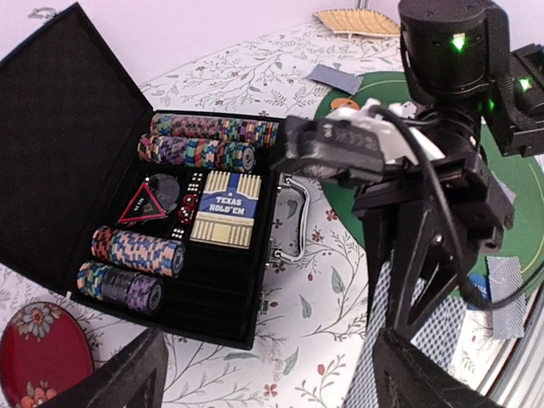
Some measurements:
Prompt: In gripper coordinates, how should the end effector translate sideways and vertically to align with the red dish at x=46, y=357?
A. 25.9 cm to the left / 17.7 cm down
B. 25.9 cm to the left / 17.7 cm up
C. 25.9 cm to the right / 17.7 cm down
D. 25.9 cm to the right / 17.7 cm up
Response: A

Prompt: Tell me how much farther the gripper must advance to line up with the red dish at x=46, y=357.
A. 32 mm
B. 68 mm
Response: B

